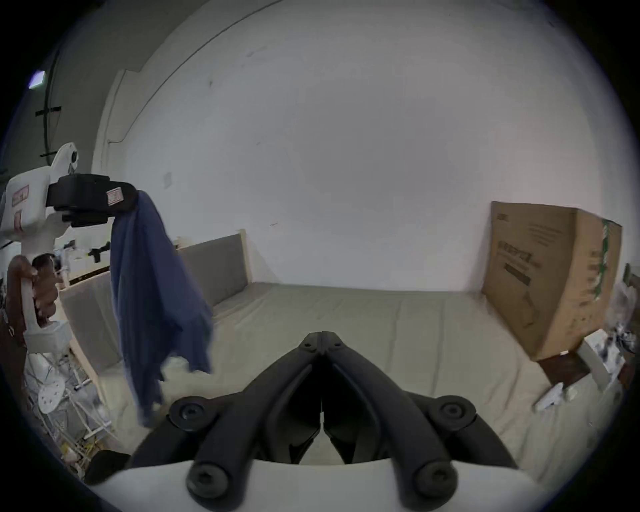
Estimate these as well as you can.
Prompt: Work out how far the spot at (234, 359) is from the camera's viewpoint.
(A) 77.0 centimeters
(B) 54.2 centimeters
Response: B

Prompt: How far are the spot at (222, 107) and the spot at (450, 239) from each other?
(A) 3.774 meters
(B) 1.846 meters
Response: B

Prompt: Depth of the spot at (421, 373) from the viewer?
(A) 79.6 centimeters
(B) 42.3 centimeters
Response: B

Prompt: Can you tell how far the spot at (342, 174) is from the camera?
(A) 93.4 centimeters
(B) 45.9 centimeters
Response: A

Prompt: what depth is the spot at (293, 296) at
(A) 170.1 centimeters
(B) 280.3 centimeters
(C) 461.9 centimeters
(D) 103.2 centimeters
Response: D

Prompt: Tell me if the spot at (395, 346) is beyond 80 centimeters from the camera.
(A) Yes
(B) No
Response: B

